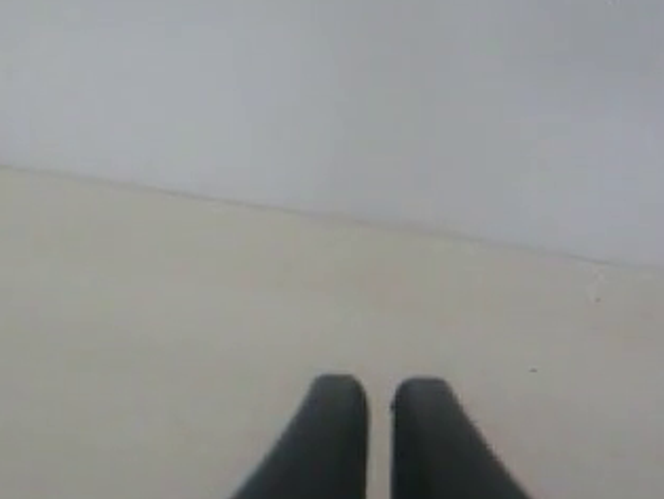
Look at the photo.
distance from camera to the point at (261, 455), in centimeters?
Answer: 48.5 centimeters.
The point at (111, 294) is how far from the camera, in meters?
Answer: 0.601 meters.
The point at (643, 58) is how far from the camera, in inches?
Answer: 23.6 inches.
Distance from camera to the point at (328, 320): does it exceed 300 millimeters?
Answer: Yes.
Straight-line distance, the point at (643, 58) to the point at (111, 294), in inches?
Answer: 13.3 inches.
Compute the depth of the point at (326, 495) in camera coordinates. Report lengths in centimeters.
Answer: 8.8 centimeters.
